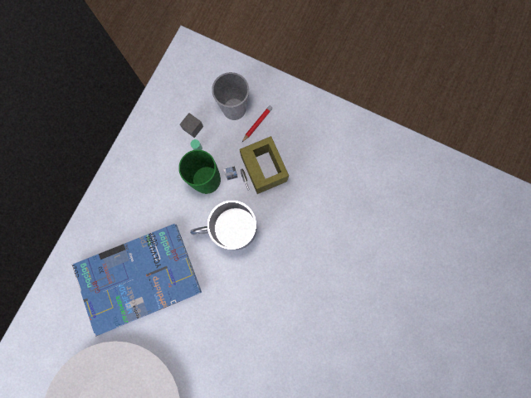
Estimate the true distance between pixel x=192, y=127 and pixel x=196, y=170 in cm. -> Approximately 8.4 centimetres.
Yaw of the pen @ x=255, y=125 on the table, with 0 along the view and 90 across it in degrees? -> Approximately 36°.
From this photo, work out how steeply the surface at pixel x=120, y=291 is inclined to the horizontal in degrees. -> Approximately 0°.
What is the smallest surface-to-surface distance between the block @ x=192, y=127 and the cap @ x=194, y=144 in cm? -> Approximately 1.4 centimetres.
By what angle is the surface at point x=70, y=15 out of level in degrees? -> Approximately 90°.
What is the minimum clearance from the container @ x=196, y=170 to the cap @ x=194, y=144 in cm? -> Approximately 2.9 centimetres.
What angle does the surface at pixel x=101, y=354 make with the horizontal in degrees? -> Approximately 19°.
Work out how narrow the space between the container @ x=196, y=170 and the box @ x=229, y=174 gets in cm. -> Approximately 0.9 centimetres.
